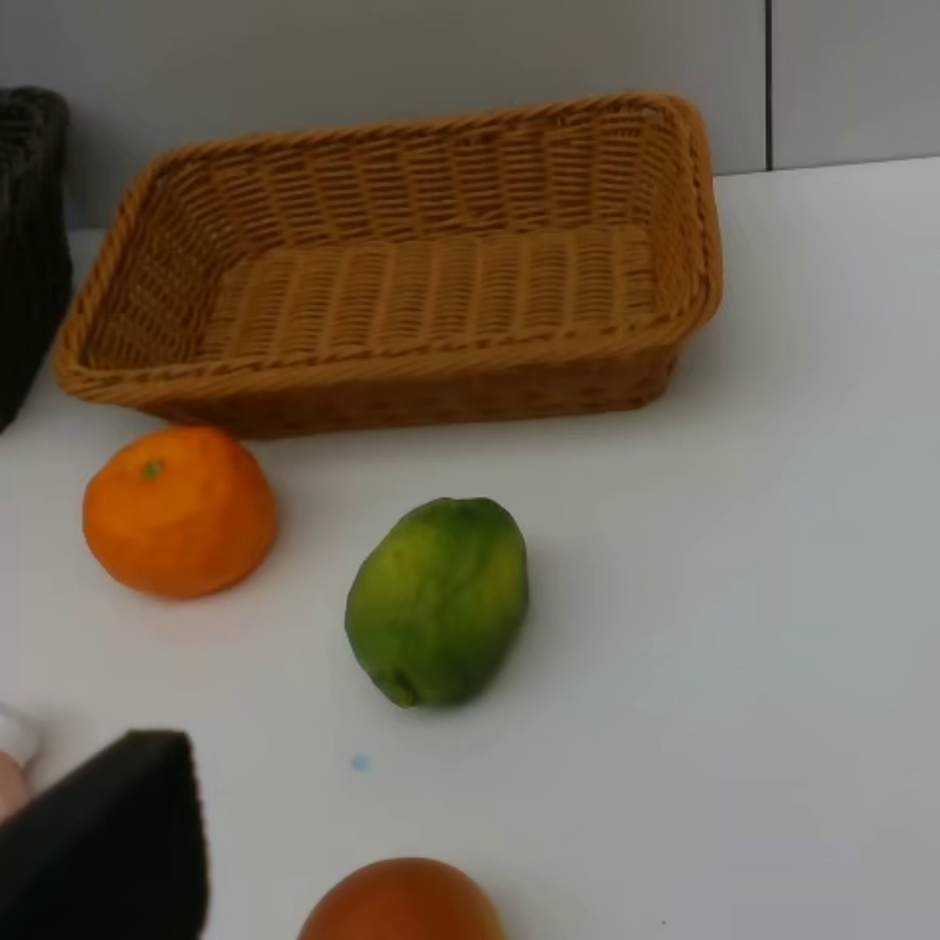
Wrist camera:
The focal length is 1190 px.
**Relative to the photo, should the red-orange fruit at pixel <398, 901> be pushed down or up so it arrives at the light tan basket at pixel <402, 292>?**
up

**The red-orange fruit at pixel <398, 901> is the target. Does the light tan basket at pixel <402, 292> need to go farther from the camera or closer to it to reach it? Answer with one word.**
closer

